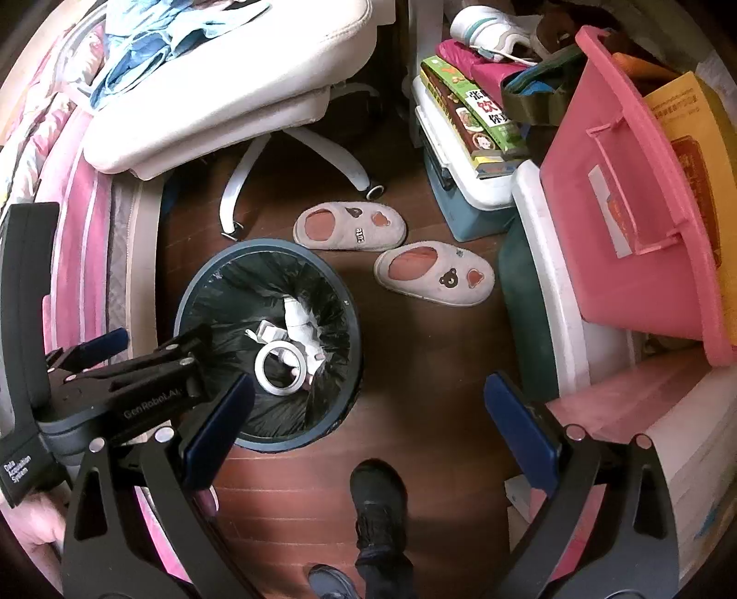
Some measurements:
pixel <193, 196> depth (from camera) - 75.2 cm
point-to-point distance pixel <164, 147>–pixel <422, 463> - 75.3 cm
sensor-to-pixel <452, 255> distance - 56.0 cm
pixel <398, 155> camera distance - 70.4 cm
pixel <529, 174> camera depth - 29.6 cm
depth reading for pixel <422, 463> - 54.8 cm
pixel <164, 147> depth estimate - 27.0 cm
